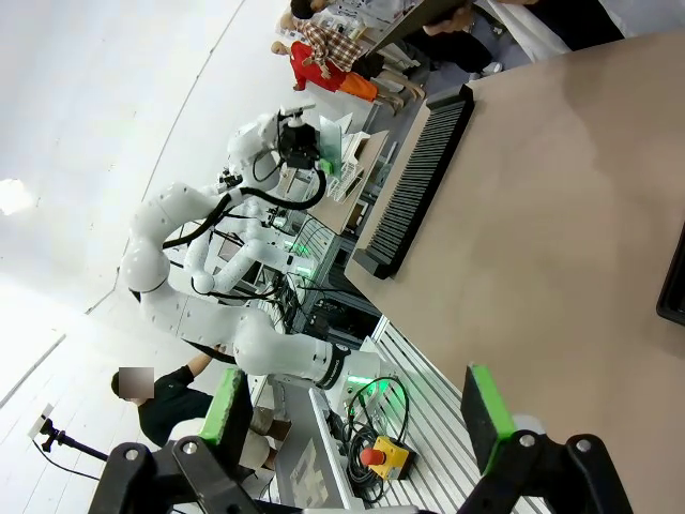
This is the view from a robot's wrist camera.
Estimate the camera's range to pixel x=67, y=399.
roughly 254 centimeters
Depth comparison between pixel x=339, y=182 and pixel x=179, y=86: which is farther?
pixel x=179, y=86
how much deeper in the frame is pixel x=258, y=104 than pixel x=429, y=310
roughly 398 centimeters
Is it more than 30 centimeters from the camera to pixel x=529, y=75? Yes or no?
yes
